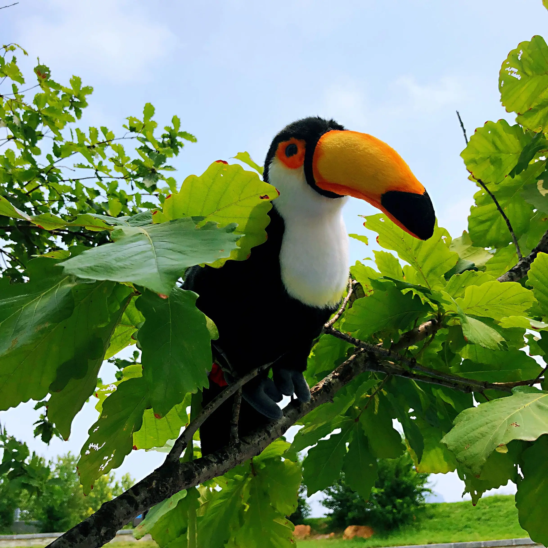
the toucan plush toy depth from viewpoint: 70.6 cm
